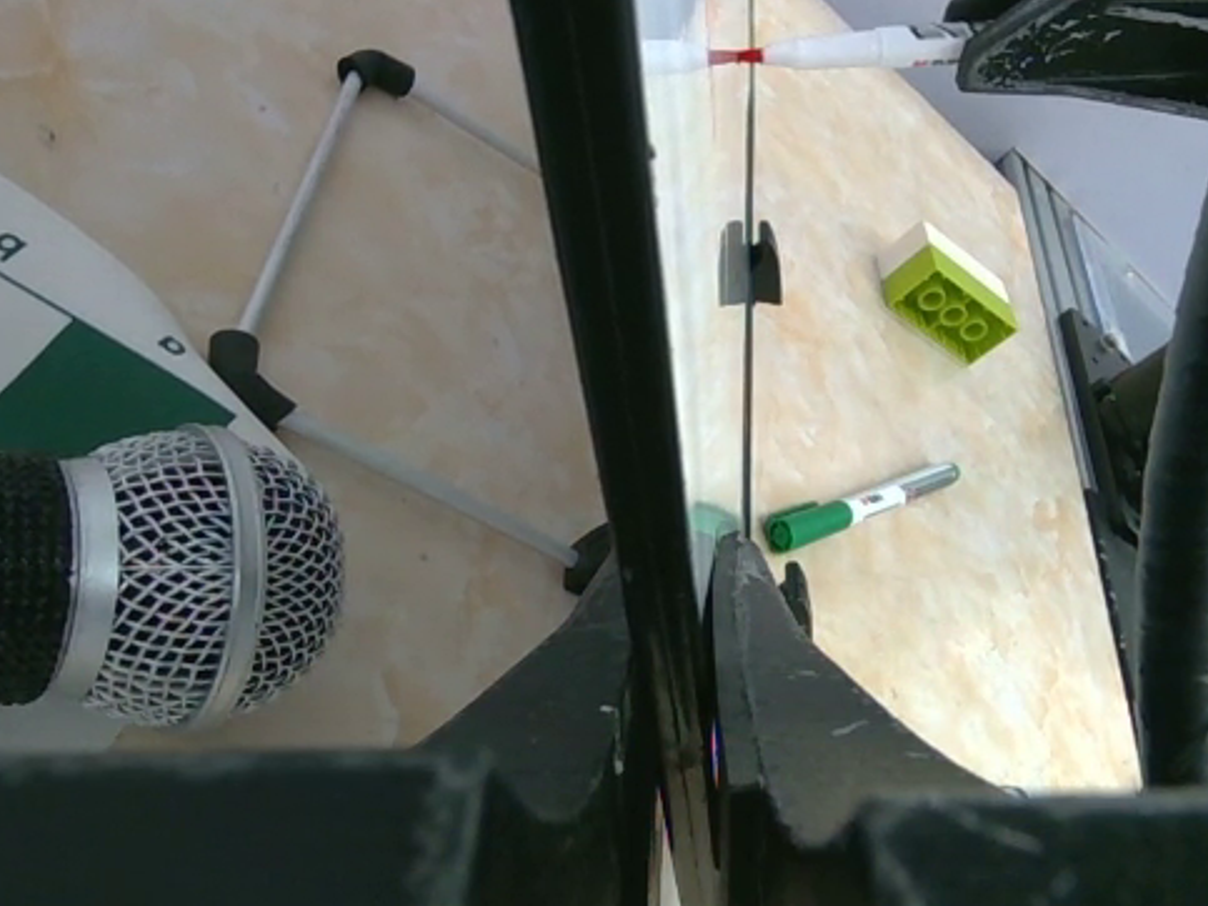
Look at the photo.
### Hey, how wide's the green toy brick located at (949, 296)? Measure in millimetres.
43 millimetres

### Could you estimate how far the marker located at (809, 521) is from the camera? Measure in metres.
0.361 metres

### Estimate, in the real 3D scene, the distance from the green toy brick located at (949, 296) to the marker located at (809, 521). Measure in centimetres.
21.4 centimetres

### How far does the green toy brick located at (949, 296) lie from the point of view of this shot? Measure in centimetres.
53.1 centimetres

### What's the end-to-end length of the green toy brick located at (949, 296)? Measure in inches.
2.9 inches

